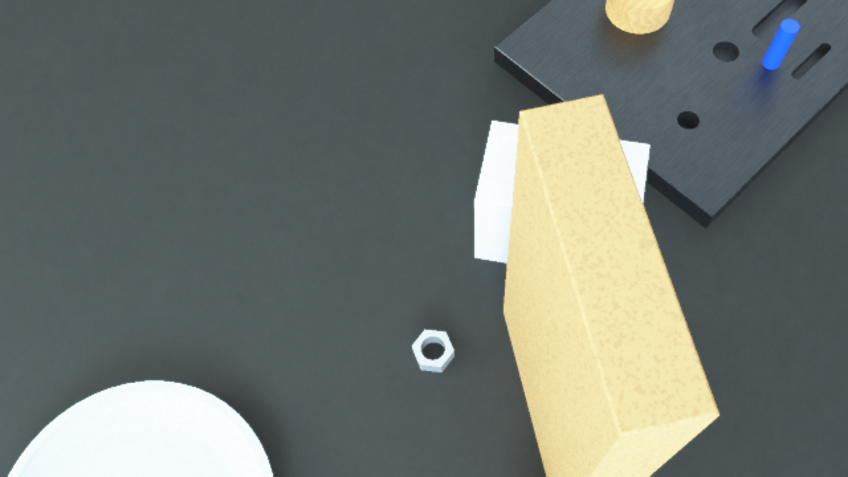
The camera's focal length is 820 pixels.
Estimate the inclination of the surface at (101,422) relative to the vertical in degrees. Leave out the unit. 65
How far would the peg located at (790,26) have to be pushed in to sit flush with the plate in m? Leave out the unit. 0.033
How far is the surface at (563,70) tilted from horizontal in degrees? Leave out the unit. 0
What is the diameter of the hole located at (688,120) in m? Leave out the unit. 0.013
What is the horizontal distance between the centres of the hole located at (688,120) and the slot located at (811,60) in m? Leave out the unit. 0.086
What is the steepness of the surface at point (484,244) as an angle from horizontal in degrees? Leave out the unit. 90
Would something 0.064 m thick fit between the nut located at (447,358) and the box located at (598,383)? no
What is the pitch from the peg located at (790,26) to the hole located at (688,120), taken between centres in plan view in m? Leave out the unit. 0.066
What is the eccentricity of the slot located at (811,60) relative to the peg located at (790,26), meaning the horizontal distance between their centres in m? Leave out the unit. 0.023
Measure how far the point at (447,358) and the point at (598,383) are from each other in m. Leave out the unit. 0.193
